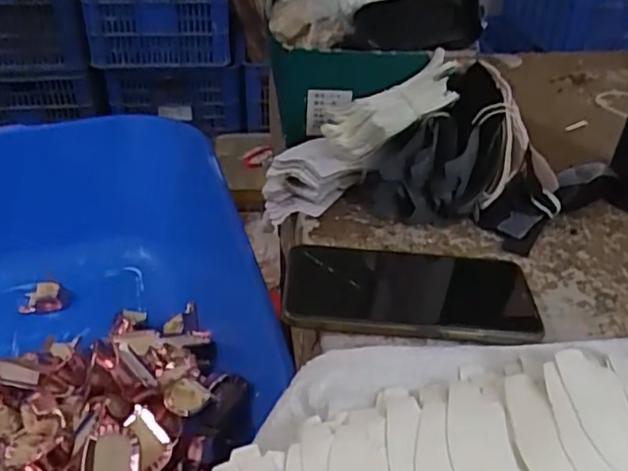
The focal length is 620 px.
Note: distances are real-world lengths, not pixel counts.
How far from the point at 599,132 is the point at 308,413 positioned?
1.648ft

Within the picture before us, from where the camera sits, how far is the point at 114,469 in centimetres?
42.6

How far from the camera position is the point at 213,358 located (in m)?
0.612

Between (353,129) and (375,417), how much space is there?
0.850 feet

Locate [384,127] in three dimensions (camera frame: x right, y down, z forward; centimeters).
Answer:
(5.6, -8.6, 49.4)

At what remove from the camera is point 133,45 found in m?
1.627

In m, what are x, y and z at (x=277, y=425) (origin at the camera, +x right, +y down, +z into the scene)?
(-0.020, 0.107, 0.351)

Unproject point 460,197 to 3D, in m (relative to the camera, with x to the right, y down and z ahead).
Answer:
(0.115, -0.030, 0.490)

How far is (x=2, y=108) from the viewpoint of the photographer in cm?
171.4

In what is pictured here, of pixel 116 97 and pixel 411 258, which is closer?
pixel 411 258

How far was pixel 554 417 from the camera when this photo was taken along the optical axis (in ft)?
1.012

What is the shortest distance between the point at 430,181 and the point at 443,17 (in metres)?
0.245

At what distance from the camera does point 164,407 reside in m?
0.464

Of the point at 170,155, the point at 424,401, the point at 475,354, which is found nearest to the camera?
the point at 424,401

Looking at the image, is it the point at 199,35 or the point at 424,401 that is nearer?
the point at 424,401

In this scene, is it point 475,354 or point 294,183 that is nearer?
point 475,354

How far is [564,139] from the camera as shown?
0.693m

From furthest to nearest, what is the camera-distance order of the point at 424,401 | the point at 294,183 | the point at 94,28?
the point at 94,28
the point at 294,183
the point at 424,401

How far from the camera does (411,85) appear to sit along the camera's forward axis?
52.8 cm

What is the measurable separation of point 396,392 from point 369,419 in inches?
1.06

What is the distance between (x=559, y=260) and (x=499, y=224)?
0.054m

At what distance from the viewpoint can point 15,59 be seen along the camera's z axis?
5.366 feet

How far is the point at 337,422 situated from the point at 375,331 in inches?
2.91
